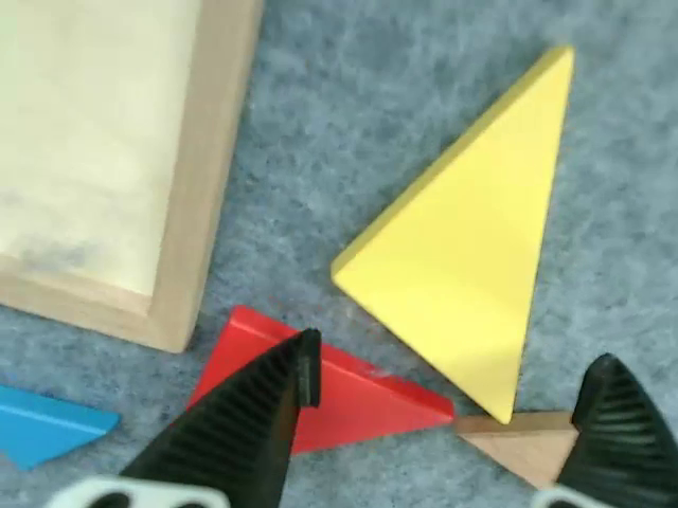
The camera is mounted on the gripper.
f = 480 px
Please tell me the depth of point x=494, y=479 as seen from the camera. Give it in inches. No need to be exact. Tell me briefly.
Seen from the camera, point x=494, y=479 lies at a depth of 6 inches.
Between point x=486, y=422 and the yellow triangle seen at x=466, y=269, how far is it in inches? No need to be exact. Tell me briefly.
distance from the yellow triangle seen at x=466, y=269 to point x=486, y=422 is roughly 2 inches
Quick check: how far is point x=311, y=94 from point x=345, y=416 in inches? No need to be exact. Tell me briefly.
As the crow flies, point x=311, y=94 to point x=345, y=416 is 3 inches.
From this vantage point, how far off is the yellow triangle seen at x=466, y=269 in inches? No need to be exact. Tell me briefly.
The distance from the camera to the yellow triangle seen at x=466, y=269 is 4 inches.
So which is further, point x=585, y=133 or point x=486, y=422? Tell me briefly.
Comparing how far point x=585, y=133 and point x=486, y=422 are from the camera, the farther is point x=486, y=422.
How far does the camera sit from point x=345, y=416 in inches? No need to be exact. Tell me briefly.
Measured from the camera, point x=345, y=416 is 5 inches away.
